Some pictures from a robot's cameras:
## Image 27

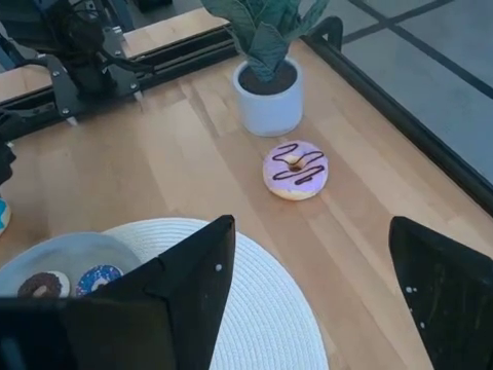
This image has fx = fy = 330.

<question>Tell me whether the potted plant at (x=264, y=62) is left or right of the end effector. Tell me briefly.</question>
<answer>Left, I think.</answer>
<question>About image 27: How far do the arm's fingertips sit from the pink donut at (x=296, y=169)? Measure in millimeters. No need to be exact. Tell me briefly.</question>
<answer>About 312 millimeters.</answer>
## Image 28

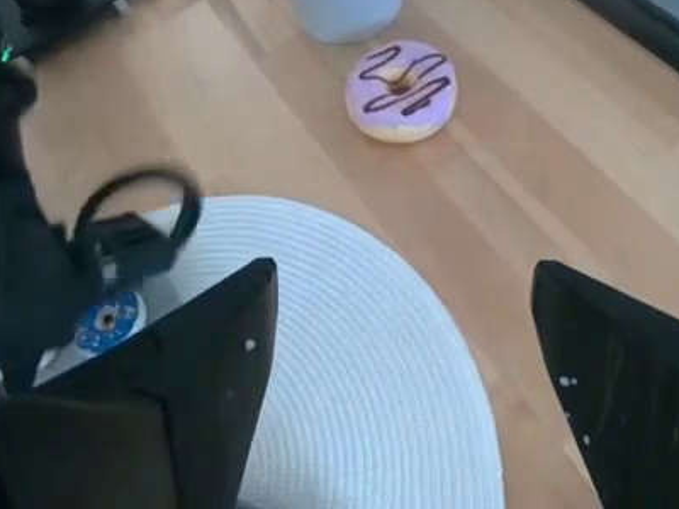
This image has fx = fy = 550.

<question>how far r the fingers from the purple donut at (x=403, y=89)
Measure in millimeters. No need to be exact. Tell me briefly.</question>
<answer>309 millimeters in a straight line.</answer>
